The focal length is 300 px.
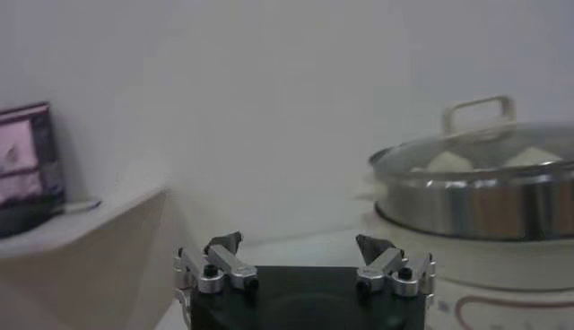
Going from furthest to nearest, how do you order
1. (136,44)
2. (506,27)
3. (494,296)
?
(136,44) → (506,27) → (494,296)

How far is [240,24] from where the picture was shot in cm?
70.4

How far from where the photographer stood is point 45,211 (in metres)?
0.57

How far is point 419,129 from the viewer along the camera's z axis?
709 mm

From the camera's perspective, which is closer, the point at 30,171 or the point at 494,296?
the point at 494,296

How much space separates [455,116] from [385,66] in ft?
0.65

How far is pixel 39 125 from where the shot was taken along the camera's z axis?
0.73 m

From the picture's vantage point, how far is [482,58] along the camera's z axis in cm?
65.3

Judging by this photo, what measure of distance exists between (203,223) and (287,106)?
37.8 centimetres

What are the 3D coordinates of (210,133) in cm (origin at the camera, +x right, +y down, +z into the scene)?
(-19.8, -8.4, 74.8)

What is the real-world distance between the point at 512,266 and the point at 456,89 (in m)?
0.50

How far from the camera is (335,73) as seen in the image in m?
0.71

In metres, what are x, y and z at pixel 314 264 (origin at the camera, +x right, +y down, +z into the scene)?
(0.054, 0.204, 0.616)

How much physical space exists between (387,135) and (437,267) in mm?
423

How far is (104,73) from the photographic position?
74.2 cm

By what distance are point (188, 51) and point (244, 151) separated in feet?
0.92

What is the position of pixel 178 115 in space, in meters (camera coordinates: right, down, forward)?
(-0.280, -0.129, 0.747)

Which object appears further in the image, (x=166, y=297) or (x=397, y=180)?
(x=166, y=297)

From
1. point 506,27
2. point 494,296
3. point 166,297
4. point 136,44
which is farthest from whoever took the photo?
point 166,297

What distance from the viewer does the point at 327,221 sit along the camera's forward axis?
75.9cm

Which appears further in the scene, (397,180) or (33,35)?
(33,35)

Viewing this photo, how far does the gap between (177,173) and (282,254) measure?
34.4 centimetres

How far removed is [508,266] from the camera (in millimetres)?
298
